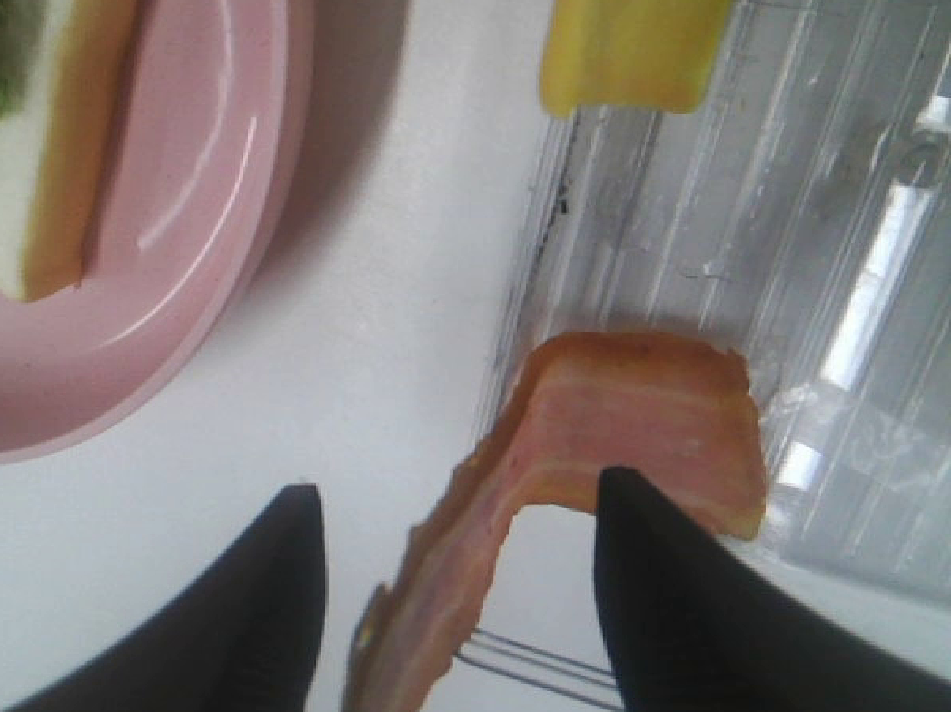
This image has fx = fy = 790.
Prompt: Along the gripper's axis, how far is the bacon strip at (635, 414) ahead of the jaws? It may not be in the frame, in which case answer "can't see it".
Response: 5.1 centimeters.

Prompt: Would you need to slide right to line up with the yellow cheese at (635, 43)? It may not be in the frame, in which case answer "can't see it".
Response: Yes.

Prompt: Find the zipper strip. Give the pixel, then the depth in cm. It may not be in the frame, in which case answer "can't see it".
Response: can't see it

